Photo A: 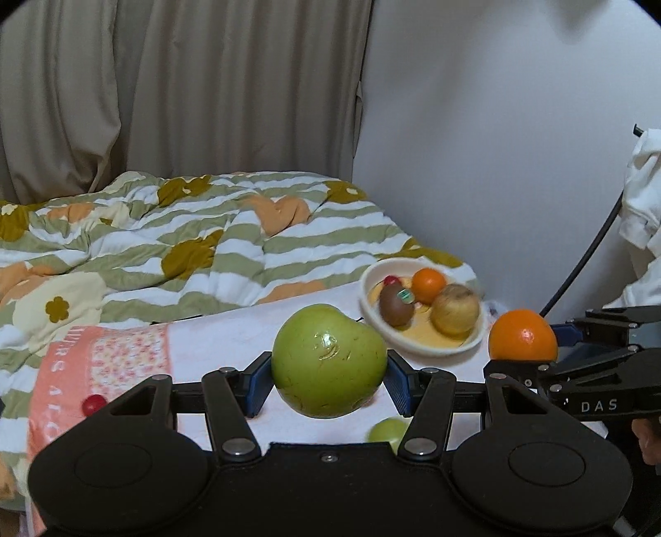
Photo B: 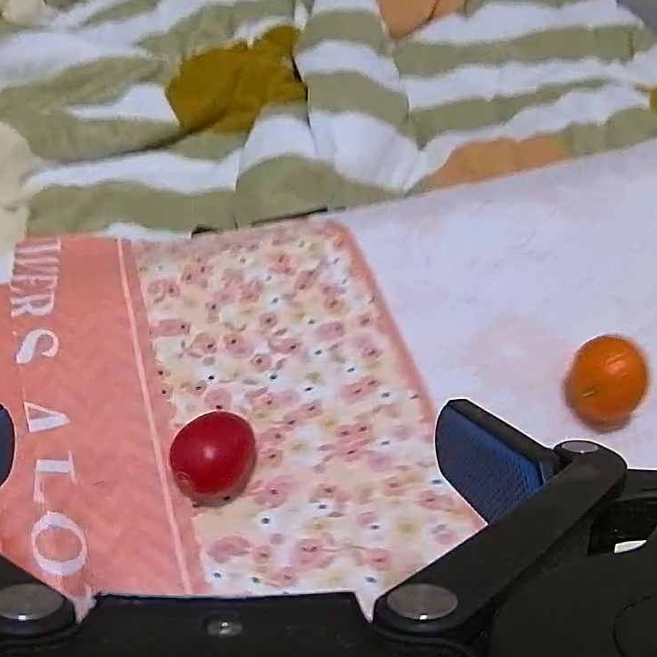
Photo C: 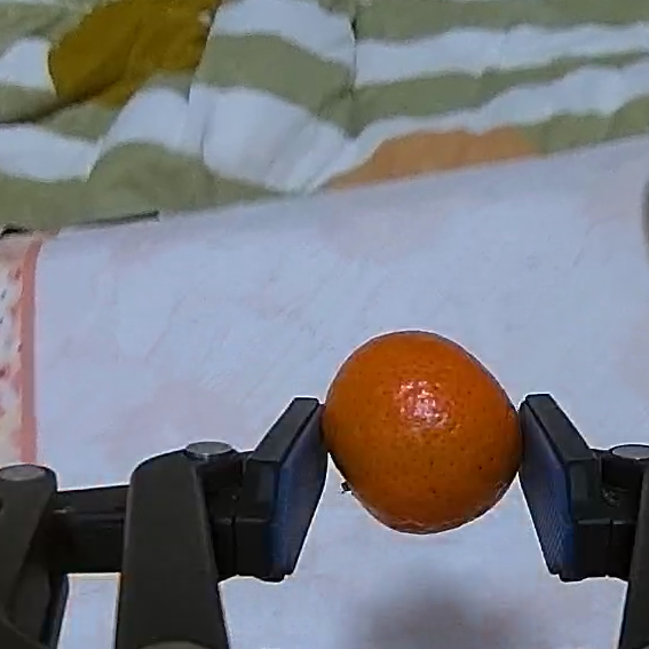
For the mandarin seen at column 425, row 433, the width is 3.1 cm.
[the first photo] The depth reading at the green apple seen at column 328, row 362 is 12.1 cm.
